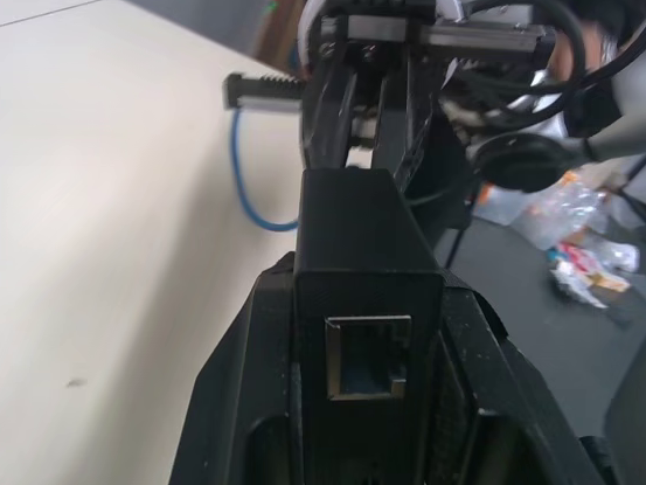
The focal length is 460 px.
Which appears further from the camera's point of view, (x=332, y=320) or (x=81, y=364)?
(x=81, y=364)

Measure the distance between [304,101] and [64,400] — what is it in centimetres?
17.0

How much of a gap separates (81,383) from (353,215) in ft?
0.622

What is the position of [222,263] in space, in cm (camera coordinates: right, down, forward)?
(-6.8, 1.4, 31.2)

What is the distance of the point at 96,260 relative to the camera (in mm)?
270

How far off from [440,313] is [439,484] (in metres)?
0.026

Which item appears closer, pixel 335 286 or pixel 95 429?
pixel 335 286

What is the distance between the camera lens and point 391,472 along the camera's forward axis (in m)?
0.074

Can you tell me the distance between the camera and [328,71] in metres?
0.156

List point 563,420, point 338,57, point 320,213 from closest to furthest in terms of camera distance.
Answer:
point 563,420
point 320,213
point 338,57

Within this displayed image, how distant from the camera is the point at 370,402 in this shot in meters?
0.071

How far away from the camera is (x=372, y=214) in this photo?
3.25 inches

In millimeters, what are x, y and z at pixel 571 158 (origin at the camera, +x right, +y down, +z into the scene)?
(178, -61, 331)

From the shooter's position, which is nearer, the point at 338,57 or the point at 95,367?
the point at 338,57

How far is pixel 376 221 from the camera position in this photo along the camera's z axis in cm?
8.0

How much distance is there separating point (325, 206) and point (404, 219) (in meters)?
0.015

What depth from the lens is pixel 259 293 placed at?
7.7 cm

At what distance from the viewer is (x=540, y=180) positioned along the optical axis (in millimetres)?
336

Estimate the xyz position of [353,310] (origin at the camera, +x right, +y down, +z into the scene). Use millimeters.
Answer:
(4, 10, 67)

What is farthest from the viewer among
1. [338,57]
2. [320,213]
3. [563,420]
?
[338,57]

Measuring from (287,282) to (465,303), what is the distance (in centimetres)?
3.0

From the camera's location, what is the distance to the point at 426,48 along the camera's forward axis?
160 mm

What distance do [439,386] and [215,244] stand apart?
0.891ft
